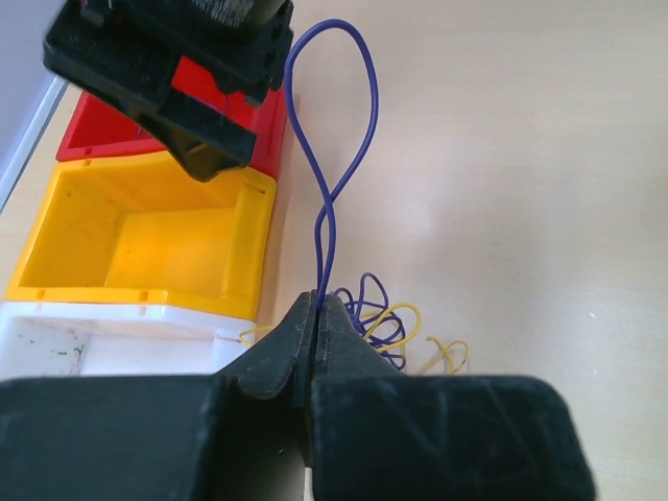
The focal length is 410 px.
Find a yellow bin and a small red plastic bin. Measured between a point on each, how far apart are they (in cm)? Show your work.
Yellow bin: at (128, 232), depth ≈ 38.8 cm
Small red plastic bin: at (100, 133), depth ≈ 37.2 cm
Offset across the image ≈ 9.2 cm
Depth offset = 38.8 − 37.2 = 1.6 cm
Total distance = √(offset across the image² + depth offset²) = √(9.2² + 1.6²) = 9.3 cm
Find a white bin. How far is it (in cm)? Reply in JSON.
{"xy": [47, 338], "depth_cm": 32.1}
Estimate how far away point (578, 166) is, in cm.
31.3
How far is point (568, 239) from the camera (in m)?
0.295
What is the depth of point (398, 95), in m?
0.377
